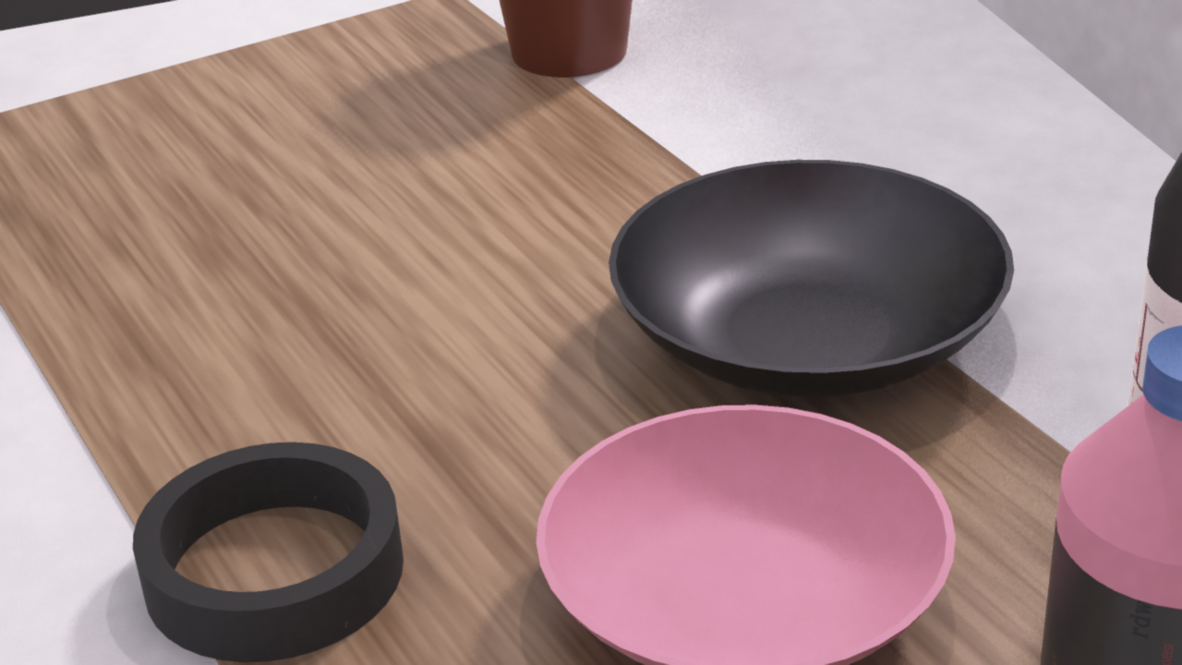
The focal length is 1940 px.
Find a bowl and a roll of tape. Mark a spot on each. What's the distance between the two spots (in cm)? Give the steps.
Bowl: at (745, 539), depth ≈ 71.1 cm
Roll of tape: at (279, 610), depth ≈ 66.4 cm
Gap across the image ≈ 16.5 cm
Depth gap = 71.1 - 66.4 = 4.7 cm
Straight-line distance = sqrt(gap across the image^2 + depth gap^2) = sqrt(16.5^2 + 4.7^2) = 17.2 cm
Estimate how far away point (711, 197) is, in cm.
86.6
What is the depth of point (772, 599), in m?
0.684
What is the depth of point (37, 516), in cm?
75.2
